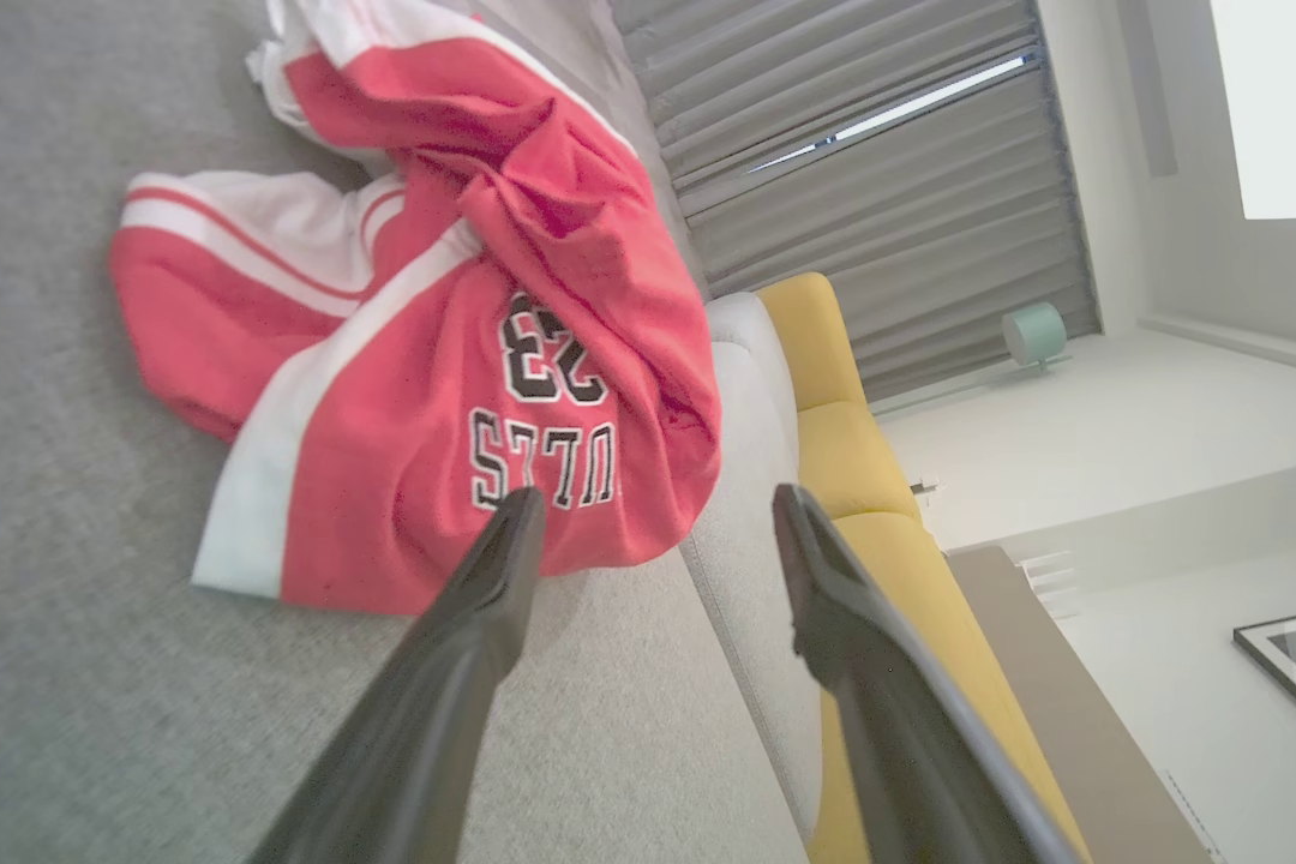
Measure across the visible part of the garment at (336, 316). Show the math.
Real span: about 14.3 cm
Edges: (141, 368), (665, 230)
Apparent span = sqrt((665 - 141)^2 + (368 - 230)^2) = 542 px
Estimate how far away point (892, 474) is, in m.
1.91
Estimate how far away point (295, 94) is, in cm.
15.9
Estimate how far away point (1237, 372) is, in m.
2.26
